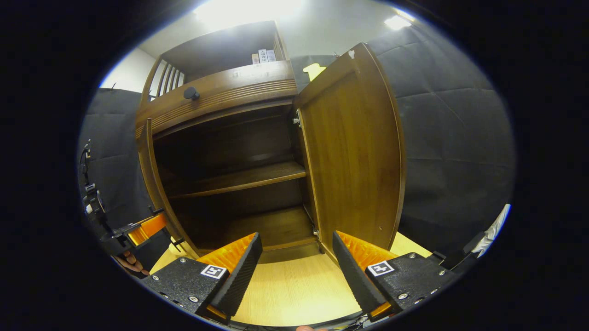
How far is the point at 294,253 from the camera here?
0.522 m

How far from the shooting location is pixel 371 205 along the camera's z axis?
166mm

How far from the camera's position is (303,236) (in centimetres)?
50.6

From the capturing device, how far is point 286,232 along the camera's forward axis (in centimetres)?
55.0

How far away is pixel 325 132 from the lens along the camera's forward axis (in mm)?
245

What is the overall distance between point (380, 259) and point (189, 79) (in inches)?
38.67

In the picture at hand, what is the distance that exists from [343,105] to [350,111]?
0.054ft

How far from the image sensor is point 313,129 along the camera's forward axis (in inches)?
11.62

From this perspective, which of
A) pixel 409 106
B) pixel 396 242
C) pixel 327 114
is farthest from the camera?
pixel 409 106

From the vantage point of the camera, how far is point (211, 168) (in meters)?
0.688

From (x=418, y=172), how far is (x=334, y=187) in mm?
623

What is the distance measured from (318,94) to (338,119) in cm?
7.4

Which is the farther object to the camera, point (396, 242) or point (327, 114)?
point (396, 242)

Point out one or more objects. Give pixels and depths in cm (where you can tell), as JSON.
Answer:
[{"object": "black knob", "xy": [191, 94], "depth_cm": 25.4}, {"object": "light wooden floor board", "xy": [294, 290]}]

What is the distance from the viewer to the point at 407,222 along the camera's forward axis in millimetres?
628

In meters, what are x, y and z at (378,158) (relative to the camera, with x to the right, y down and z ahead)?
(0.088, -0.012, 0.139)

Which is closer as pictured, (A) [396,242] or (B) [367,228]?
(B) [367,228]

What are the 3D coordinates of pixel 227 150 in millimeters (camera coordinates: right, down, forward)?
(-347, -110, 690)
